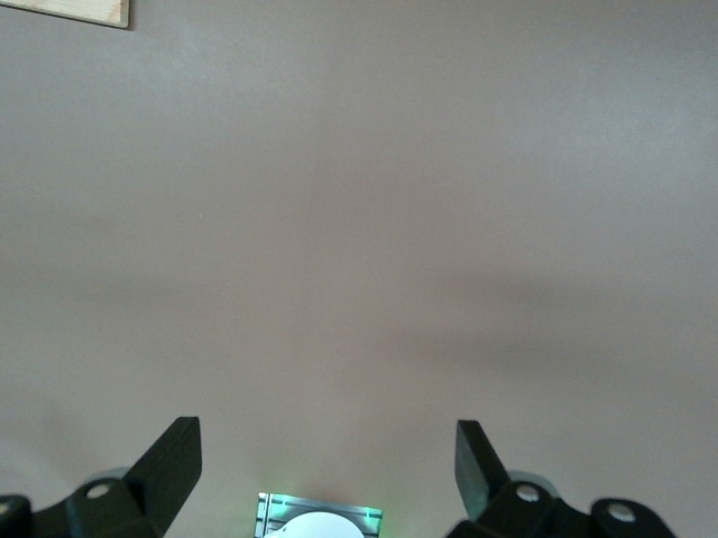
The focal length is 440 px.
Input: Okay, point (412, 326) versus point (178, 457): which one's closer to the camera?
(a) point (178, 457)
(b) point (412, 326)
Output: a
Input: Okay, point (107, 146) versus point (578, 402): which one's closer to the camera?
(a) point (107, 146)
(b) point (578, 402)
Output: a
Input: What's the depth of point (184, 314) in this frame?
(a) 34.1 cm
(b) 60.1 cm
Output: b
